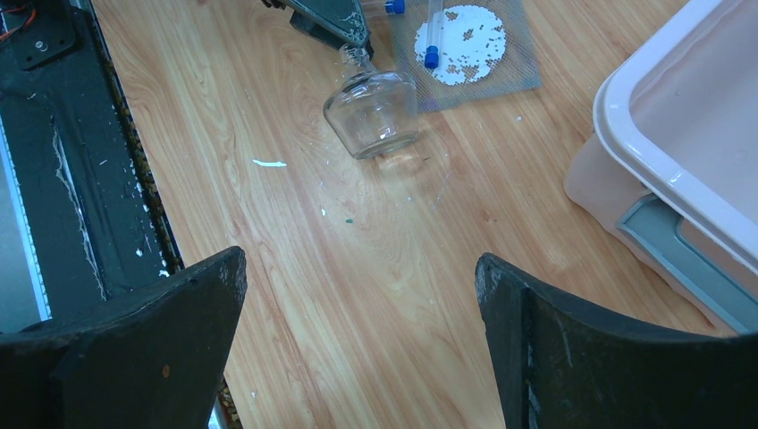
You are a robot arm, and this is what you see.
lateral gap from the fingertips to the blue cap at (433, 54) = Right by 0.057 meters
TCP advance needed to reach the blue cap at (433, 54) = 0.250 meters
